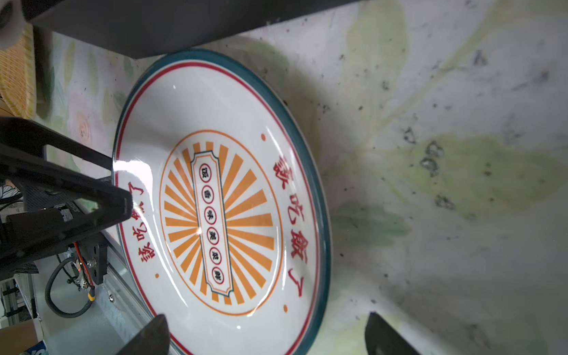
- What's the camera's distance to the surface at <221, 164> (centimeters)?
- 14.7 centimeters.
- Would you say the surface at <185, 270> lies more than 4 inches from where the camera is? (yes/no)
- Yes.
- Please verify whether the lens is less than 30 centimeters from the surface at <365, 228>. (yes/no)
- Yes.
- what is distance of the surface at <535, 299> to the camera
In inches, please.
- 3.4 inches.
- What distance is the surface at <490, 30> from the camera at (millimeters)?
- 88 millimeters.
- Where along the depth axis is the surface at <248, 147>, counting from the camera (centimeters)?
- 13.2 centimeters.
